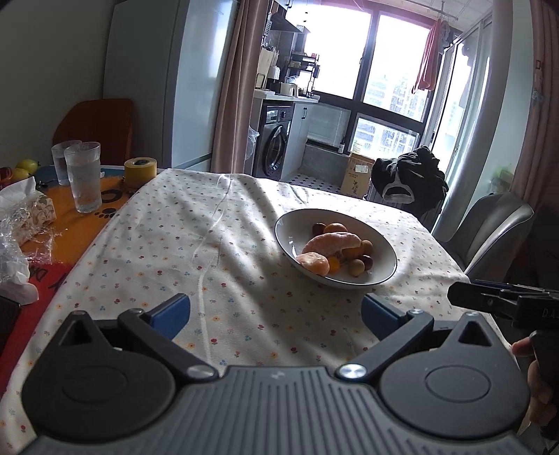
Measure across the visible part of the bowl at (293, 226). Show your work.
Actual span ~ 20.0 cm
Opposite edges: (274, 230), (396, 268)
Span in pixels = sqrt((396 - 274)**2 + (268 - 230)**2) = 128 px
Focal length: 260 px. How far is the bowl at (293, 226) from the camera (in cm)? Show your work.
Depth = focal length * actual span / span in pixels = 260 * 20.0 / 128 = 40.6 cm
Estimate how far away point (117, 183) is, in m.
0.53
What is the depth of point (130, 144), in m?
0.92
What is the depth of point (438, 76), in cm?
171.3
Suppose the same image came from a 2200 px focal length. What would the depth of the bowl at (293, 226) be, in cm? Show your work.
Depth = focal length * actual span / span in pixels = 2200 * 20.0 / 128 = 343.8 cm
